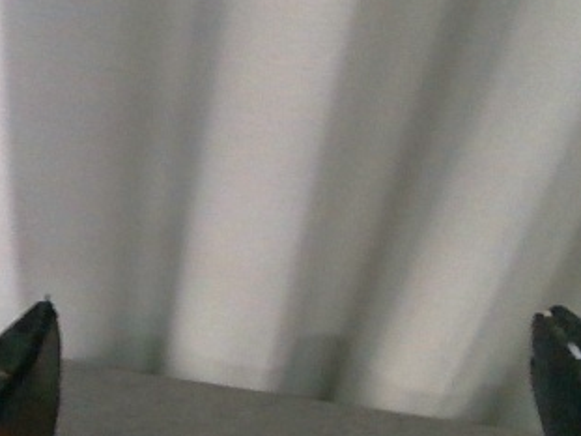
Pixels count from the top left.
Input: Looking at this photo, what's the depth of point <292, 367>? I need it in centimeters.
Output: 65.1
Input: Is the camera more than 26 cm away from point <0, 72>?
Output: yes
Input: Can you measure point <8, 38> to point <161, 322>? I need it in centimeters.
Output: 30.1
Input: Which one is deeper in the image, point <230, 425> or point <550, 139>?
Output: point <230, 425>
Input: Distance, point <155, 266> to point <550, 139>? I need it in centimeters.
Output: 31.6
